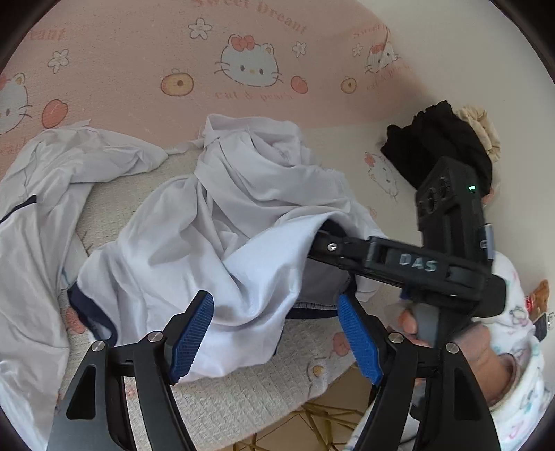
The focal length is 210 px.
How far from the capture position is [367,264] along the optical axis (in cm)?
9.5

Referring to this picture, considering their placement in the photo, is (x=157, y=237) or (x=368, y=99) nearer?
(x=157, y=237)

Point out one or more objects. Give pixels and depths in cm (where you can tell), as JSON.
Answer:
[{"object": "pink cat-print bed sheet", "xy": [139, 69]}, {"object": "crumpled white shirt", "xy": [243, 222], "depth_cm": 21.1}]

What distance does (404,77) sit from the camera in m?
0.46

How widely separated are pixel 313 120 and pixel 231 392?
511 mm

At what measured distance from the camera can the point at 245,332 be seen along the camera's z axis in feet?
0.40

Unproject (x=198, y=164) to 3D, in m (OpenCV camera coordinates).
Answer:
(-0.084, -0.080, 0.214)

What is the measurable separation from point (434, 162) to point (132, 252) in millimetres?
555

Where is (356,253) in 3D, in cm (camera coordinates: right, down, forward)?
(4.3, 0.8, 10.8)

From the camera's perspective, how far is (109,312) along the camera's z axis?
122mm

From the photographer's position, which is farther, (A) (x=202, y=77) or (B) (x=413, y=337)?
(A) (x=202, y=77)

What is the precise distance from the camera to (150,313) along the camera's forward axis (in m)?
0.14

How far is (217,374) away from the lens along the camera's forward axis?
124 millimetres

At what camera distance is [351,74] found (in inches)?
21.12

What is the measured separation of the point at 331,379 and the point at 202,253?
0.18 meters

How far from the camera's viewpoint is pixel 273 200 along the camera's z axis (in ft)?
0.72

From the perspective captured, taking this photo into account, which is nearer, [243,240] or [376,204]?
[243,240]

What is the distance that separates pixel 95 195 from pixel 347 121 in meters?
0.59
